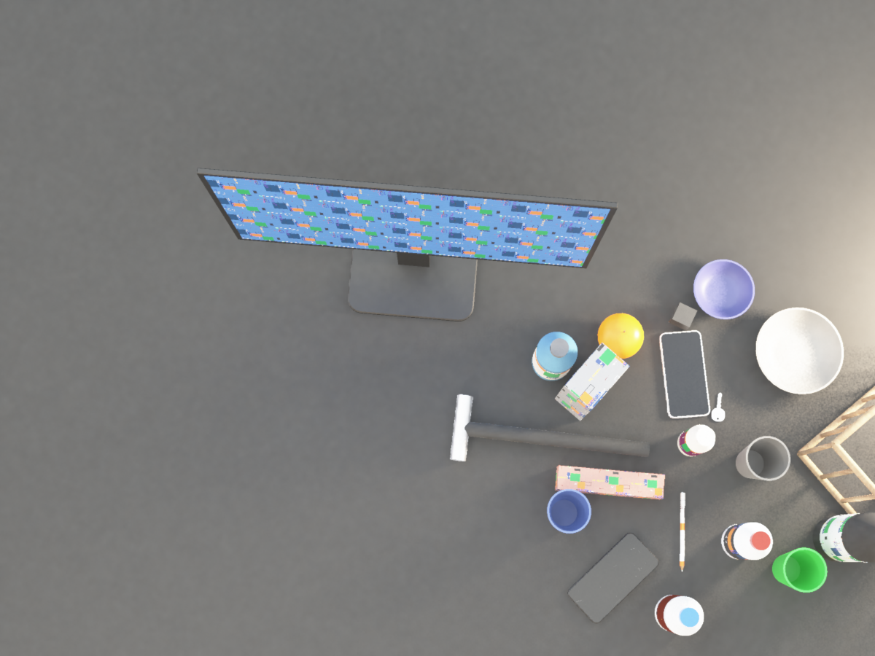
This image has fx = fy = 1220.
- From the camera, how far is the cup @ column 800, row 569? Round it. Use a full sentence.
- The distance between the lens and the cup @ column 800, row 569 is 7 feet.
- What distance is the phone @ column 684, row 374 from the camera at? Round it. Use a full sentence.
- The z-distance from the camera to the phone @ column 684, row 374 is 7 feet.
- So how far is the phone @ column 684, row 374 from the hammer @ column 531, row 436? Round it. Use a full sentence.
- The direct distance between the phone @ column 684, row 374 and the hammer @ column 531, row 436 works out to 1 foot.
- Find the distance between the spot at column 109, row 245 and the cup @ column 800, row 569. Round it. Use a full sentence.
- The distance from the spot at column 109, row 245 to the cup @ column 800, row 569 is 4 feet.
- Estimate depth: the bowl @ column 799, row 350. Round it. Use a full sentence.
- The camera is separated from the bowl @ column 799, row 350 by 7 feet.
